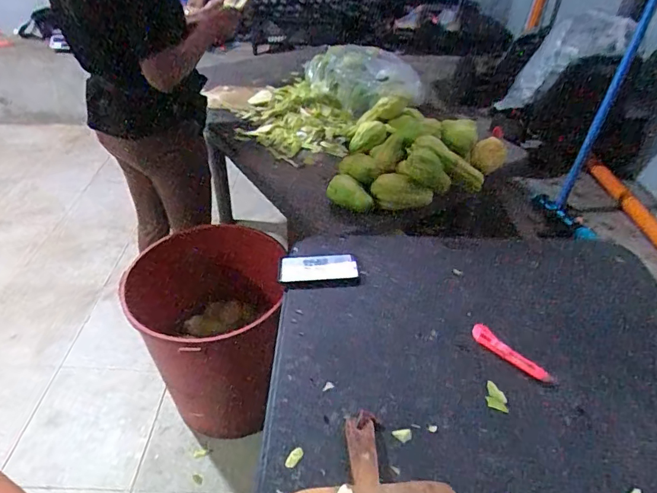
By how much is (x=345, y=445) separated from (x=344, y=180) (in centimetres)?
62.6

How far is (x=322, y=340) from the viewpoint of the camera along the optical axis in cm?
83.9

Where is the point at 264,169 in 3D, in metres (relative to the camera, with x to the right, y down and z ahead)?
(-0.193, -0.232, 1.373)

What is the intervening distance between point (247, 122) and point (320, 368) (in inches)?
40.22

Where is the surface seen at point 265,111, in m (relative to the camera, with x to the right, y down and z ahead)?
(-0.218, -0.469, 1.591)

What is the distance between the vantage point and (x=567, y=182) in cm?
206.7

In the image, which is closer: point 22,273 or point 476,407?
point 476,407

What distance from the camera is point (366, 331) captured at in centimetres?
85.3

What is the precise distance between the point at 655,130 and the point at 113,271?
2413mm

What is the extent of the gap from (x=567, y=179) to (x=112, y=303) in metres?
2.003

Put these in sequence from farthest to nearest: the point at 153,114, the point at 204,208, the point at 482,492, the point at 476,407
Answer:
1. the point at 204,208
2. the point at 153,114
3. the point at 476,407
4. the point at 482,492

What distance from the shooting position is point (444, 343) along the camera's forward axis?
0.828 meters

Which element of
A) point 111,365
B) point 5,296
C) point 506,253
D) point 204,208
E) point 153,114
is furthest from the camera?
point 5,296

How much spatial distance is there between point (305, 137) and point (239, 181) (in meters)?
0.920

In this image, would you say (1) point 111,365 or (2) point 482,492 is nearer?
(2) point 482,492

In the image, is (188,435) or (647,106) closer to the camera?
(188,435)

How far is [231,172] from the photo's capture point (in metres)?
2.298

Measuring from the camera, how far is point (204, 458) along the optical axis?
4.506 ft

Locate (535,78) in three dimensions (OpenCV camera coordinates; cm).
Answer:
(100.6, -81.8, 222.6)

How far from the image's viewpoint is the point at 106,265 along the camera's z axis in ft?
6.787

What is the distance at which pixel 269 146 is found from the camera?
1.428 m

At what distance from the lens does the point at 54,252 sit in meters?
2.159
